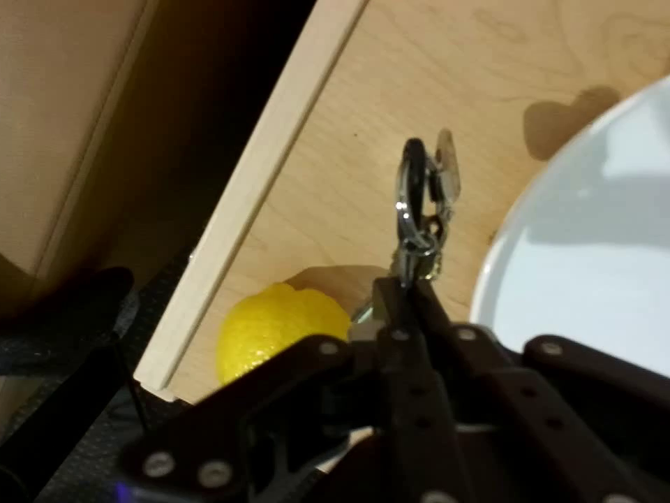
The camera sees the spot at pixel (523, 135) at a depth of 24 cm.
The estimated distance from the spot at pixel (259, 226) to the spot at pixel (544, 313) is 15 cm.
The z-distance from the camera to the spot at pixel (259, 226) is 26 cm.
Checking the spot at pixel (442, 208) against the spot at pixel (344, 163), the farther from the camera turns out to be the spot at pixel (344, 163).
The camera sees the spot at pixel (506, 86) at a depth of 24 cm.
